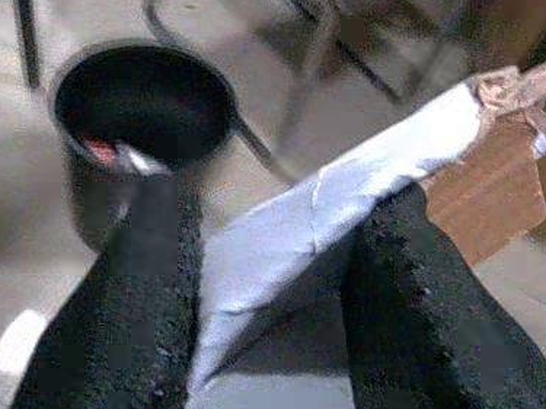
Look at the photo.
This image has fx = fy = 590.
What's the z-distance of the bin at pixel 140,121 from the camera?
89.8 cm
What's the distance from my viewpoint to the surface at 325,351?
8.7 cm
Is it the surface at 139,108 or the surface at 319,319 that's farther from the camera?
the surface at 139,108
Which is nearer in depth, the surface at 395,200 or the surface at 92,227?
the surface at 395,200
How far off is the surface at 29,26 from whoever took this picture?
88.9 cm
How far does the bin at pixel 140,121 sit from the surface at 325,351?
85.2 cm
